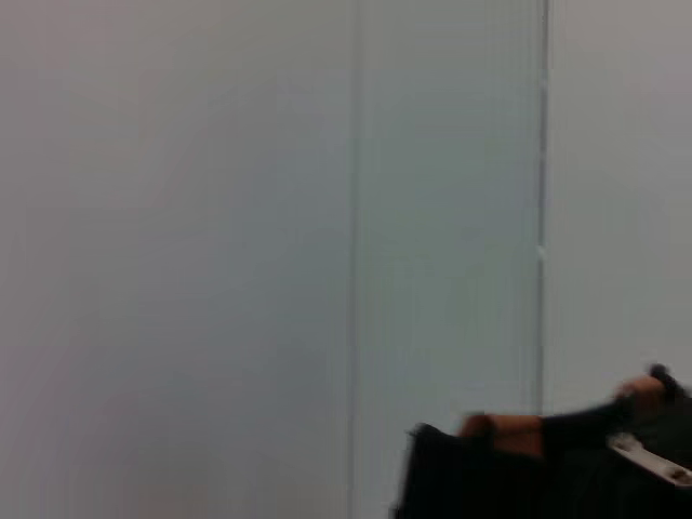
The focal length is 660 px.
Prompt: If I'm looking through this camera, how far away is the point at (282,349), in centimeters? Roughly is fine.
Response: about 51 cm

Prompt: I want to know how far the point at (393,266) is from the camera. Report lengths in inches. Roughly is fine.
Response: about 25 in

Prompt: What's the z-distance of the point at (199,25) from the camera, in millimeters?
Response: about 452 mm

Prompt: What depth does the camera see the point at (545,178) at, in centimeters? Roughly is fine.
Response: about 88 cm

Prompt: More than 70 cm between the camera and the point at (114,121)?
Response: no

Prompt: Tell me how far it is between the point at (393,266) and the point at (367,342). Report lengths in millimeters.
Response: about 79 mm

